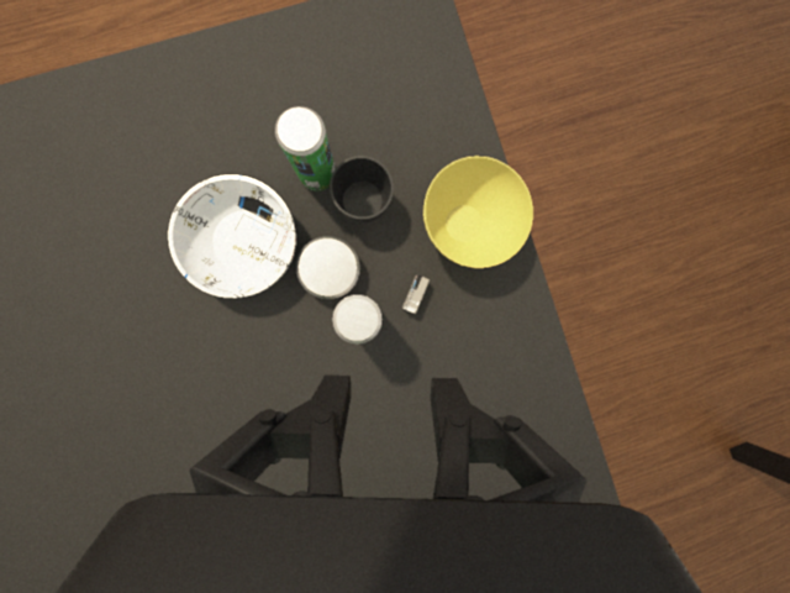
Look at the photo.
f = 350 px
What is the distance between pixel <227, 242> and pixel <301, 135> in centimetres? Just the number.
20.4
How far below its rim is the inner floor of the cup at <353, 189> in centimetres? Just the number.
6.0
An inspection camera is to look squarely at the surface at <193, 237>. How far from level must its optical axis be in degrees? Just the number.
41
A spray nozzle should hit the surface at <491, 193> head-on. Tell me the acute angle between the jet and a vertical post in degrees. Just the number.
52
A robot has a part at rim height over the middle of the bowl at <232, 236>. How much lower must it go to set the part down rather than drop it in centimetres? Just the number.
4.6
